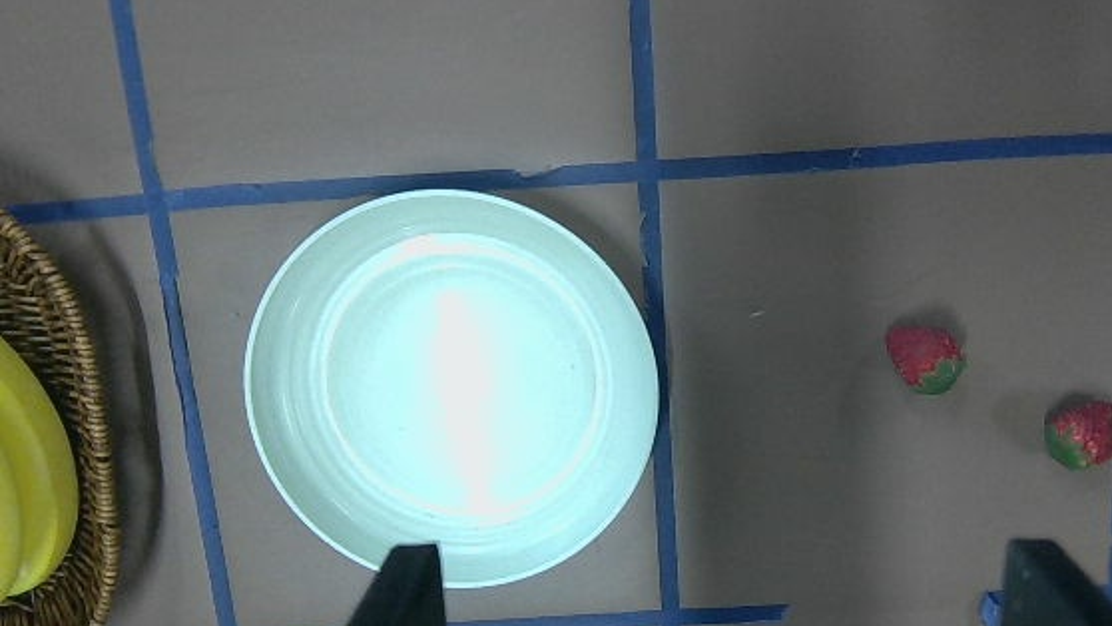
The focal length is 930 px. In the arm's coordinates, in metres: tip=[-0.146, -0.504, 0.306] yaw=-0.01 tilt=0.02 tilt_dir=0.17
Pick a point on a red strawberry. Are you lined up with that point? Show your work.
Red strawberry: at (927, 355)
Spot straight below the gripper: (678, 294)
Offset right in the image: about 0.117 m
Offset up in the image: about -0.028 m
Image right, in the arm's axes = (cos(yaw), sin(yaw)) = (cos(-0.01), sin(-0.01)) = (1.000, -0.010)
Image up, in the arm's axes = (-sin(yaw), cos(yaw)) = (0.010, 1.000)
Move = offset right * image right + offset up * image up = 0.117 * (1.000, -0.010) + (-0.028) * (0.010, 1.000) = (0.117, -0.029) m
Target = tip + move = (-0.146, -0.504) + (0.117, -0.029) = (-0.029, -0.533) m
Length of the move = sqrt(0.117^2 + (-0.029)^2) = 0.121 m
Lined up (within 0.02 m)? 0.121 >= 0.02, so no
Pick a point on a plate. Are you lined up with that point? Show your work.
Plate: at (453, 389)
Spot straight below the gripper: (678, 294)
Offset right in the image: about -0.113 m
Offset up in the image: about -0.044 m
Image right, in the arm's axes = (cos(yaw), sin(yaw)) = (cos(-0.01), sin(-0.01)) = (1.000, -0.010)
Image up, in the arm's axes = (-sin(yaw), cos(yaw)) = (0.010, 1.000)
Move = offset right * image right + offset up * image up = -0.113 * (1.000, -0.010) + (-0.044) * (0.010, 1.000) = (-0.113, -0.043) m
Target = tip + move = (-0.146, -0.504) + (-0.113, -0.043) = (-0.259, -0.547) m
Length of the move = sqrt((-0.113)^2 + (-0.043)^2) = 0.121 m
Lined up (within 0.02 m)? 0.121 >= 0.02, so no
